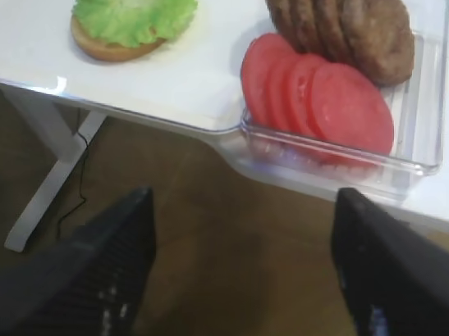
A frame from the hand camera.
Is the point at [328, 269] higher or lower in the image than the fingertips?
Lower.

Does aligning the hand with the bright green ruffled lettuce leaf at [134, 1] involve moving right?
No.

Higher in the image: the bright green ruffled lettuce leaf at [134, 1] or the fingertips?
The bright green ruffled lettuce leaf at [134, 1].

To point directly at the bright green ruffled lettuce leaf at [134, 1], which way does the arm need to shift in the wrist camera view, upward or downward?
up

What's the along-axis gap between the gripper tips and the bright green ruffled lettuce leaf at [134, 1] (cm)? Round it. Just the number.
31

